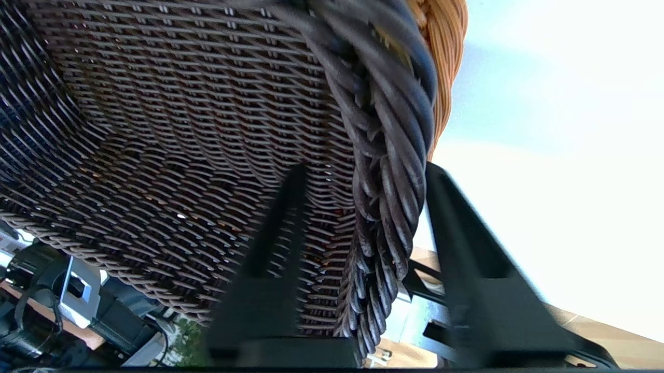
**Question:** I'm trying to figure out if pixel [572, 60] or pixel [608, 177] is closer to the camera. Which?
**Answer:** pixel [572, 60]

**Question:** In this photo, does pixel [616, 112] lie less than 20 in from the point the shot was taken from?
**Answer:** yep

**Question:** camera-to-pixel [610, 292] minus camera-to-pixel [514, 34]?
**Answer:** About 4.4 in further away.

